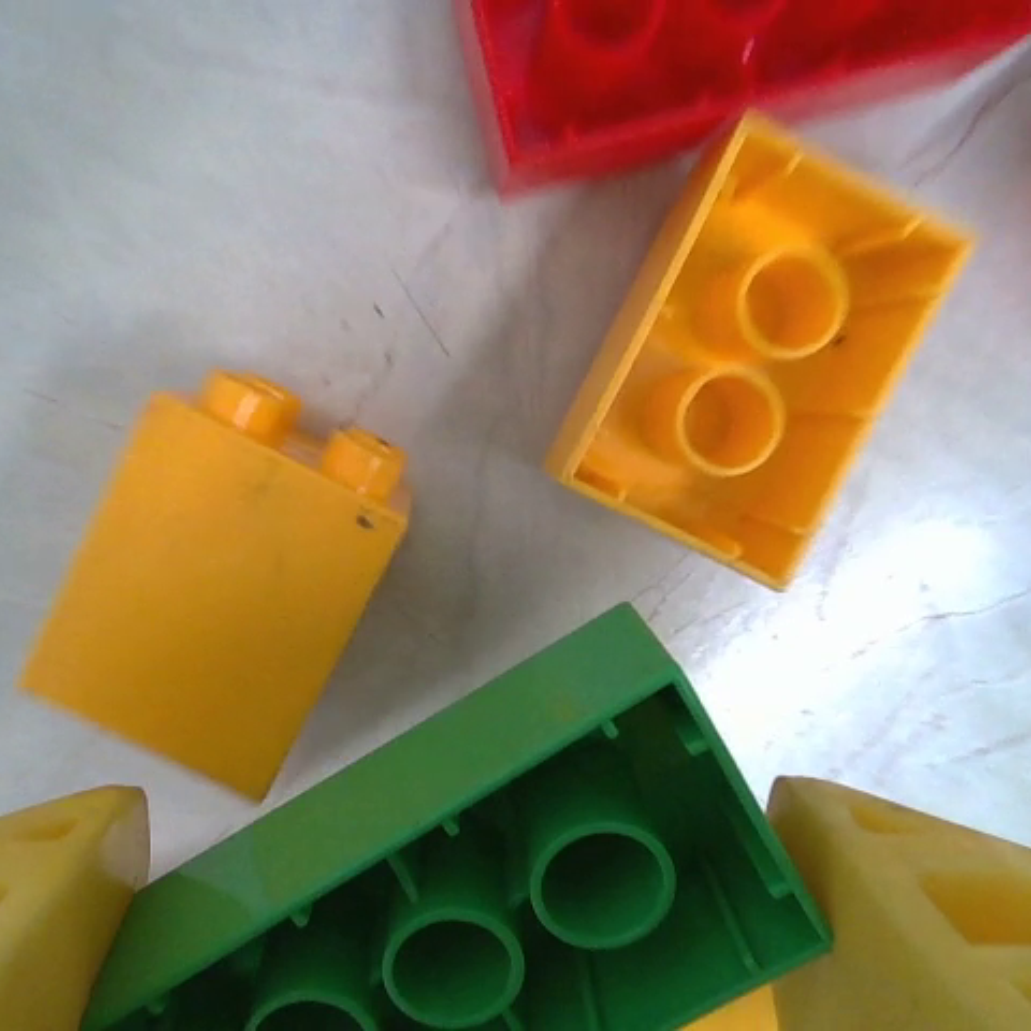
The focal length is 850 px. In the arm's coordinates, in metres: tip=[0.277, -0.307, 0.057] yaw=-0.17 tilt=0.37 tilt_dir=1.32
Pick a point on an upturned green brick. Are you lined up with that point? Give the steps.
Upturned green brick: pixel (482, 862)
Spot straight below the gripper: (454, 837)
Gap right in the image ~ 0.003 m
Gap up in the image ~ 0.002 m
Image right, in the arm's axes = (cos(yaw), sin(yaw)) = (cos(-0.17), sin(-0.17)) = (0.986, -0.169)
Image up, in the arm's axes = (-sin(yaw), cos(yaw)) = (0.169, 0.986)
Move = gap right * image right + gap up * image up = 0.003 * (0.986, -0.169) + 0.002 * (0.169, 0.986) = (0.003, 0.001) m
Goal = tip + move = (0.277, -0.307) + (0.003, 0.001) = (0.280, -0.306) m
Length of the move = sqrt(0.003**2 + 0.001**2) = 0.003 m
Lined up (within 0.02 m)? 0.003 < 0.02, so yes
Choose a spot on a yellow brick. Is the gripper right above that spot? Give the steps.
Yellow brick: pixel (213, 591)
Spot straight below the gripper: (454, 837)
Gap right in the image ~ -0.027 m
Gap up in the image ~ 0.027 m
Image right, in the arm's axes = (cos(yaw), sin(yaw)) = (cos(-0.17), sin(-0.17)) = (0.986, -0.169)
Image up, in the arm's axes = (-sin(yaw), cos(yaw)) = (0.169, 0.986)
Move = gap right * image right + gap up * image up = -0.027 * (0.986, -0.169) + 0.027 * (0.169, 0.986) = (-0.022, 0.031) m
Goal = tip + move = (0.277, -0.307) + (-0.022, 0.031) = (0.255, -0.276) m
Length of the move = sqrt((-0.022)**2 + 0.031**2) = 0.038 m
Lined up (within 0.02 m)? 0.038 >= 0.02, so no
